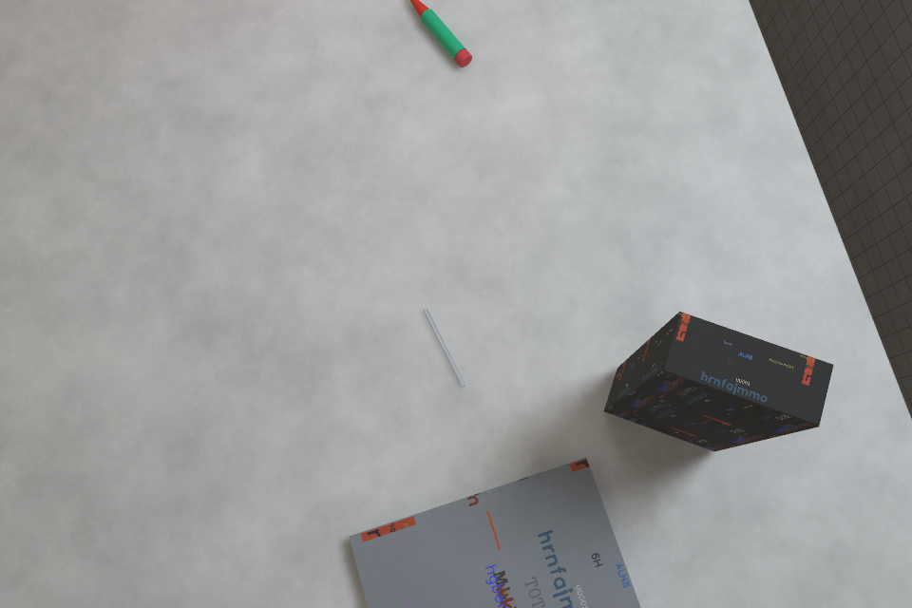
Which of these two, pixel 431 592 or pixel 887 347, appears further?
pixel 887 347

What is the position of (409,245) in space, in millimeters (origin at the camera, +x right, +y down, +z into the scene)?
(-41, -52, 662)

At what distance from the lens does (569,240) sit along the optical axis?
66.3cm

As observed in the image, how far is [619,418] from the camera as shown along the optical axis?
62.1cm

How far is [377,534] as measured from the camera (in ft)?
1.913

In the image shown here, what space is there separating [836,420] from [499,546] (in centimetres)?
30.1

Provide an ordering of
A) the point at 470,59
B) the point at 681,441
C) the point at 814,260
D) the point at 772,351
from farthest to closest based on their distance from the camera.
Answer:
the point at 470,59, the point at 814,260, the point at 681,441, the point at 772,351

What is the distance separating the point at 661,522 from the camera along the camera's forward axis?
598mm

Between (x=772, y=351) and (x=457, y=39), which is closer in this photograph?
(x=772, y=351)

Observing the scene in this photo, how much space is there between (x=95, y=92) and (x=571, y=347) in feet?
1.655

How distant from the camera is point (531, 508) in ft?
1.930

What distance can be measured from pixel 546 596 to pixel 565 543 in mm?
41

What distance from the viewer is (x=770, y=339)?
63.9cm

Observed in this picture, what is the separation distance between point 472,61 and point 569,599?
0.486m

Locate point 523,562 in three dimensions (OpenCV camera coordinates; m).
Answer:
(0.053, 0.201, 0.577)

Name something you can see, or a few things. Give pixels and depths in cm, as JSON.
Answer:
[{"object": "marker", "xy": [443, 34], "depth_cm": 70.4}]

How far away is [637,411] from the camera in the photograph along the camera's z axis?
22.62 inches

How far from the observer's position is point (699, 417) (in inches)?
20.47
